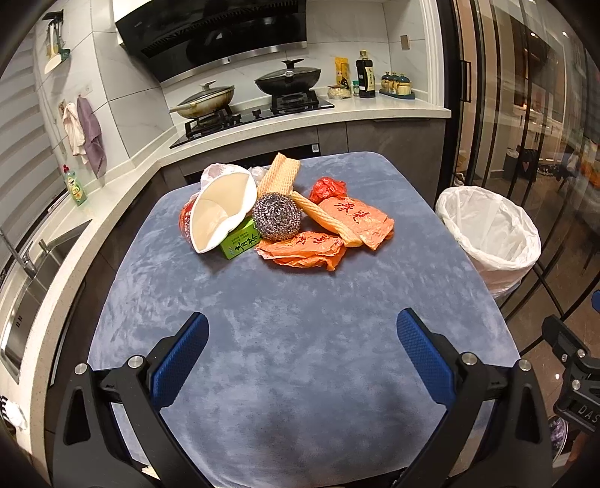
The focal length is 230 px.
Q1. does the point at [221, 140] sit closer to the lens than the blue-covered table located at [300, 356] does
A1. no

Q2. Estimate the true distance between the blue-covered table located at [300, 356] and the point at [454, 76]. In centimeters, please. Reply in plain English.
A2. The distance from the blue-covered table located at [300, 356] to the point at [454, 76] is 122.5 centimeters.

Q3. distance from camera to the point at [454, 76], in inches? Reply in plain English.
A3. From the lens, the point at [454, 76] is about 26.4 inches away.

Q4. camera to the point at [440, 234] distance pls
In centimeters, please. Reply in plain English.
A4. Along the camera's viewing axis, the point at [440, 234] is 35.2 centimeters out.

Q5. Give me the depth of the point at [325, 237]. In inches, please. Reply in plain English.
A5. The range from the camera to the point at [325, 237] is 13.7 inches.

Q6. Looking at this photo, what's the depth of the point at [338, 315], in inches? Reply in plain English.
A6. The point at [338, 315] appears at a camera distance of 11.0 inches.

